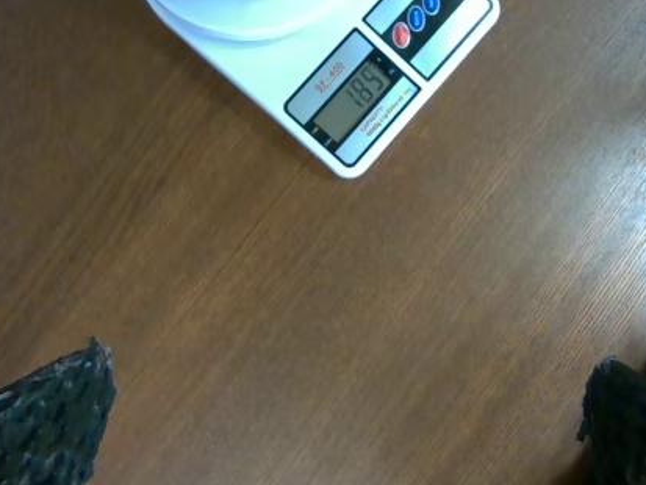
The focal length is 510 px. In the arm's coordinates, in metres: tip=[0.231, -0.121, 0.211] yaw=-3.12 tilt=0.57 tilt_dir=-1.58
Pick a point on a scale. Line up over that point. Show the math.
Scale: pixel (337, 28)
Going straight down, the gripper lands at: (346, 298)
Offset right in the picture ≈ -0.008 m
Offset up in the picture ≈ 0.162 m
Picture right, in the arm's axes = (cos(yaw), sin(yaw)) = (cos(-3.12), sin(-3.12)) = (-1.000, -0.022)
Picture up, in the arm's axes = (-sin(yaw), cos(yaw)) = (0.022, -1.000)
Move = offset right × picture right + offset up × picture up = -0.008 × (-1.000, -0.022) + 0.162 × (0.022, -1.000) = (0.012, -0.162) m
Target = tip + move = (0.231, -0.121) + (0.012, -0.162) = (0.243, -0.283) m
Length of the move = √(0.012² + (-0.162)²) = 0.162 m
Lined up already (within 0.02 m)? 0.162 ≥ 0.02, so no
